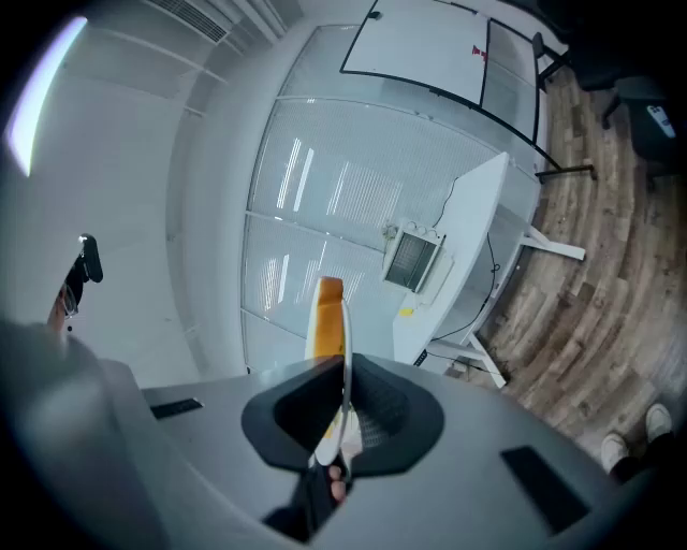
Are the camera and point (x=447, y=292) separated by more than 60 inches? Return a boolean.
False

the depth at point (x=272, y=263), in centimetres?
144.1

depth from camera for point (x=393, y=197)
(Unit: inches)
42.3

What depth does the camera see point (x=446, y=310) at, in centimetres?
60.2

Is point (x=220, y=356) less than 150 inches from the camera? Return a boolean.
True

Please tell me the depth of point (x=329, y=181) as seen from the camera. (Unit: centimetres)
112.8

